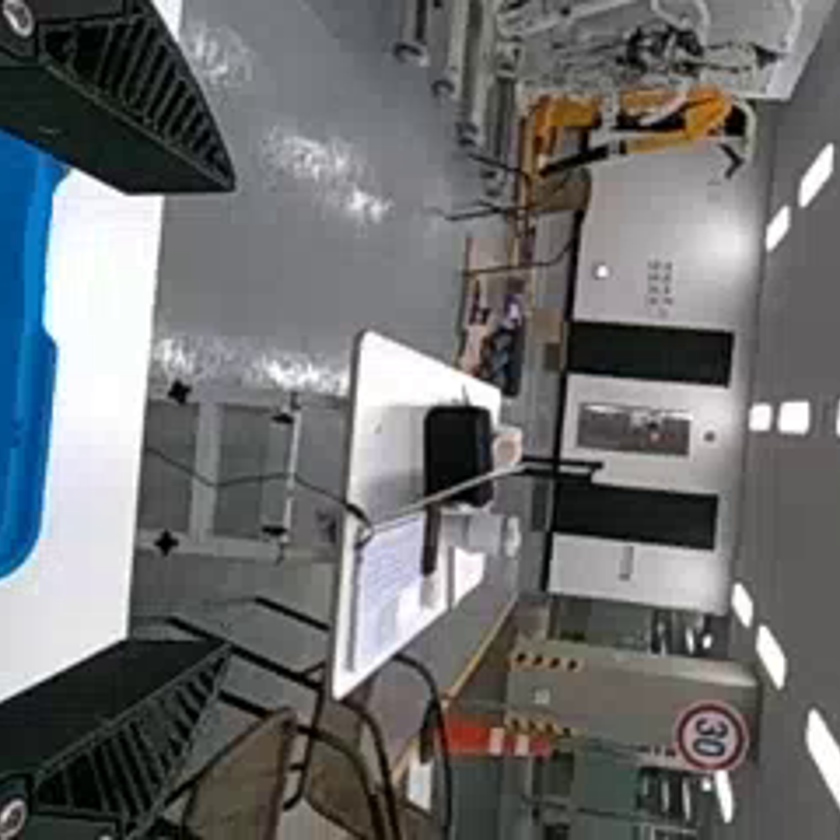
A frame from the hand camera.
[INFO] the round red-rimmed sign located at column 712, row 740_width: 43 cm
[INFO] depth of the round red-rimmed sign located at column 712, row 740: 469 cm
